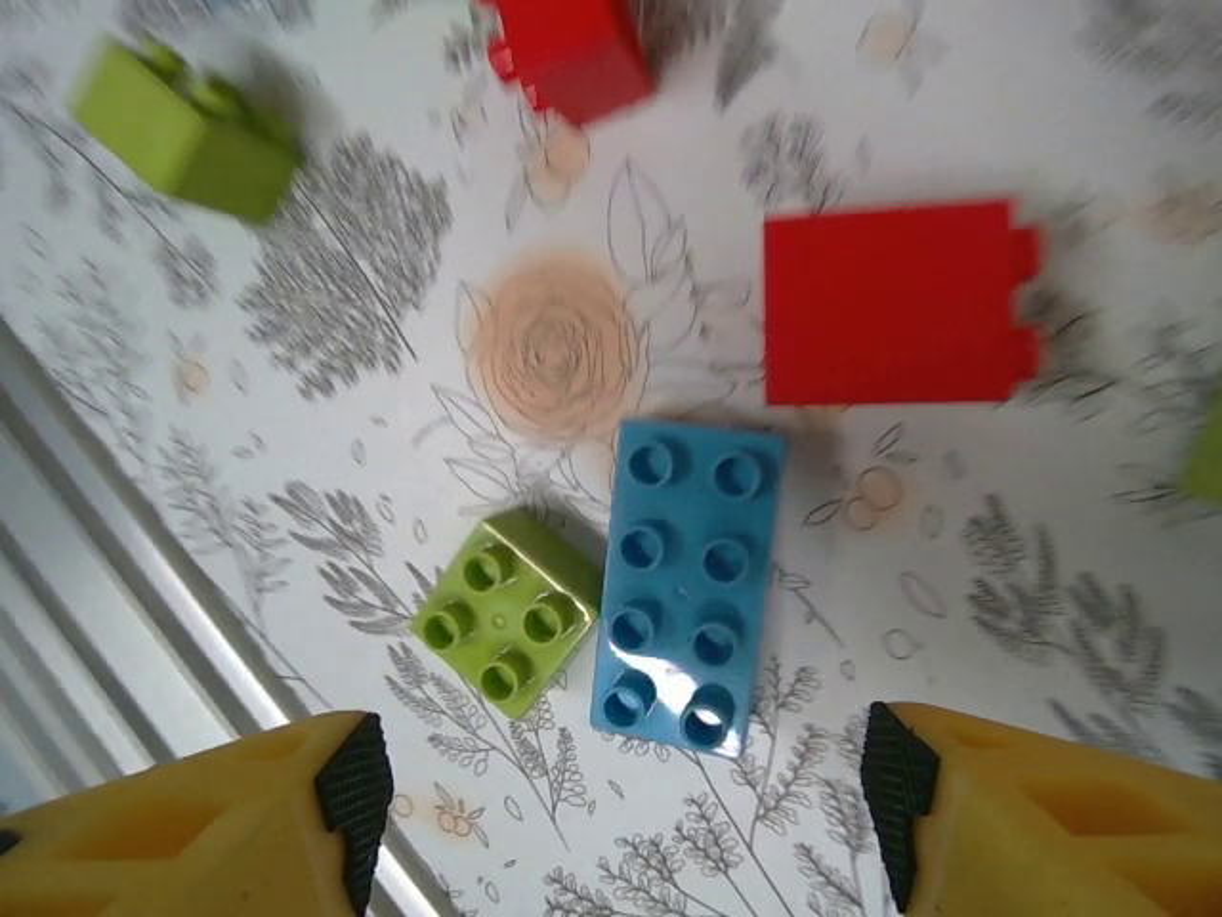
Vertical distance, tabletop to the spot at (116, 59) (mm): 31
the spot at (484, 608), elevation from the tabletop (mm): 19
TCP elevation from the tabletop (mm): 72
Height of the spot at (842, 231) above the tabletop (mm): 31
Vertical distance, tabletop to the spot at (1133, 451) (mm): 0
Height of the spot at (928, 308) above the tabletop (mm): 31
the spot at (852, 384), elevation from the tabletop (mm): 32
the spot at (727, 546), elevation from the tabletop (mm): 20
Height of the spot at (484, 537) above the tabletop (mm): 18
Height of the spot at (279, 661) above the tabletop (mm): 0
